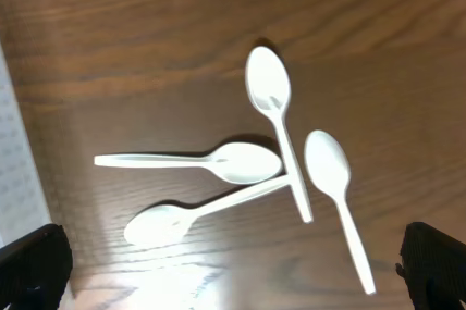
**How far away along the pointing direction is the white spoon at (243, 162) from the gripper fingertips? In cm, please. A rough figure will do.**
Projected onto the approach axis, the distance from the fingertips to the white spoon at (243, 162) comes to 21 centimetres.

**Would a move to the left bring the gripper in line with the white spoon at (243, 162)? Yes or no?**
no

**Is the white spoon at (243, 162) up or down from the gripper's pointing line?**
In the gripper's frame, the vertical direction toward the white spoon at (243, 162) is down.

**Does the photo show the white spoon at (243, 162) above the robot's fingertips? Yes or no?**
Yes.

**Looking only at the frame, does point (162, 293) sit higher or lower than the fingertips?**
Point (162, 293) is lower in the frame.

